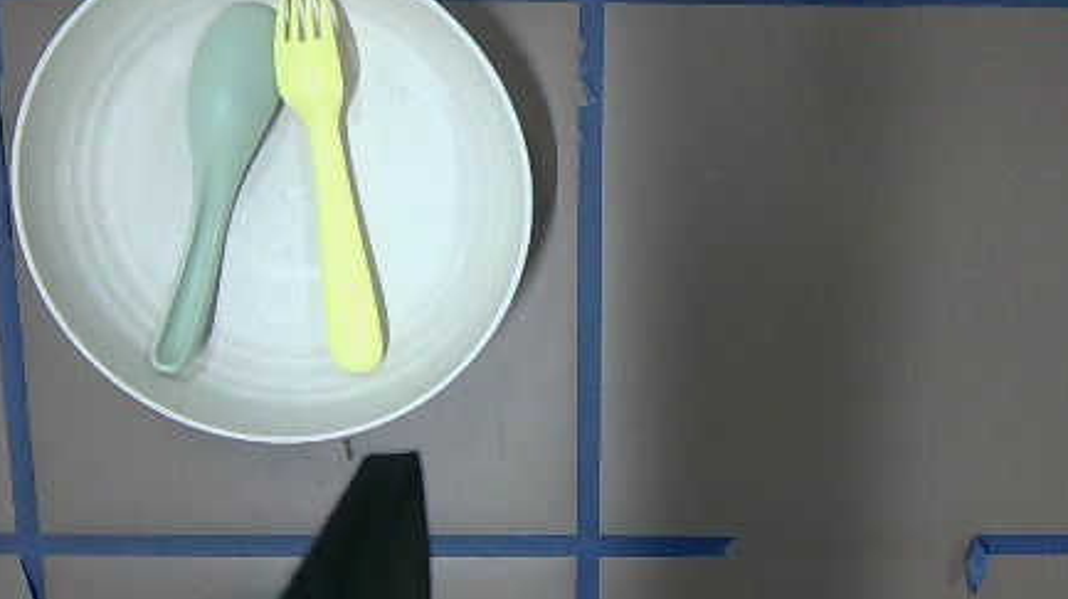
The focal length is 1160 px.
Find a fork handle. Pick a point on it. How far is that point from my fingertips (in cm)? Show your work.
Where the fingertips would meet: at (769, 480), depth ≈ 15.9 cm
Fork handle: at (356, 338), depth ≈ 46.7 cm
Forward = object depth − fingertip depth = 46.7 − 15.9 = 30.8 cm
Right of the fingertips ≈ -14.5 cm
Down from the fingertips ≈ 1.8 cm
Distance = √(forward² + right² + down²) = √(30.8² + (-14.5)² + 1.8²) = 34.1 cm
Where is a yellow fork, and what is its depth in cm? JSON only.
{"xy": [307, 18], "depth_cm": 44.1}
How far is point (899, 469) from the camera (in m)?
0.499
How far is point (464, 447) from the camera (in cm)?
49.3
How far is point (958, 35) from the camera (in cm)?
46.5
